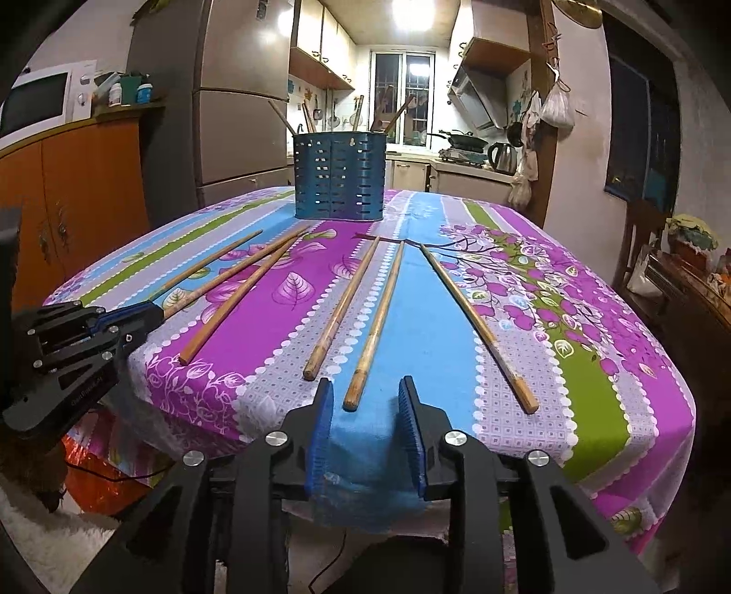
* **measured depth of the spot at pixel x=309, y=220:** 16.4 inches
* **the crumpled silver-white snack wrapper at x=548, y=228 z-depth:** Not in frame
